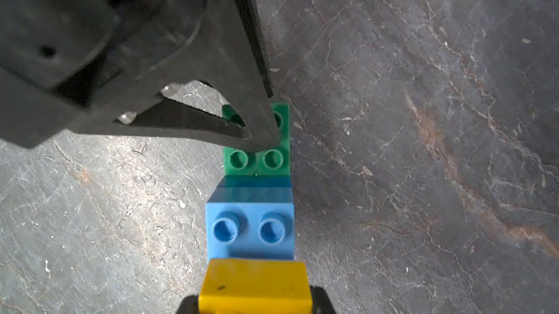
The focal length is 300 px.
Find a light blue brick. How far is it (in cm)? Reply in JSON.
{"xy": [249, 213], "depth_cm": 10.8}
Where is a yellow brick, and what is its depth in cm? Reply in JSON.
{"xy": [255, 294], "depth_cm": 8.6}
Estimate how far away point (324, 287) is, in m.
0.188
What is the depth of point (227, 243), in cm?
10.6
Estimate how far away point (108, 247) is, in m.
0.199
